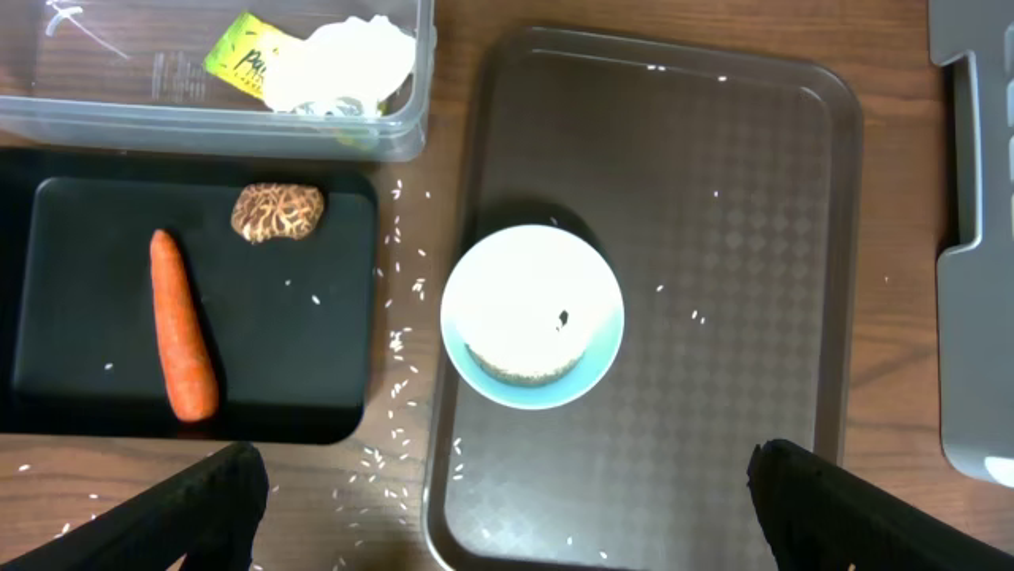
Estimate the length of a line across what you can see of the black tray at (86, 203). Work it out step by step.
True span ≈ 19.6 cm
Opposite edges: (178, 436), (189, 159)
Apparent span = √((189 − 178)² + (436 − 159)²) = 277 px
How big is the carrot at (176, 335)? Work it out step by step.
True span ≈ 12.9 cm
Opposite edges: (151, 241), (200, 419)
Apparent span = √((200 − 151)² + (419 − 241)²) = 185 px
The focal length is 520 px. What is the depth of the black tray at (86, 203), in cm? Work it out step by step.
Depth = focal length × true span ÷ apparent span = 520 × 19.6 ÷ 277 = 36.8 cm
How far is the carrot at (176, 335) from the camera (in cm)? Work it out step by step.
Depth = focal length × true span ÷ apparent span = 520 × 12.9 ÷ 185 = 36.3 cm
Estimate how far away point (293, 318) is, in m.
0.375
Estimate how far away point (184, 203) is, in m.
0.377
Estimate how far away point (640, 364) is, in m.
0.384
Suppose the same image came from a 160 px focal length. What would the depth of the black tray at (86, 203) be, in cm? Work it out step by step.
Depth = focal length × true span ÷ apparent span = 160 × 19.6 ÷ 277 = 11.3 cm
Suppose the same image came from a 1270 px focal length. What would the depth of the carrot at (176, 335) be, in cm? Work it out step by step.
Depth = focal length × true span ÷ apparent span = 1270 × 12.9 ÷ 185 = 88.6 cm
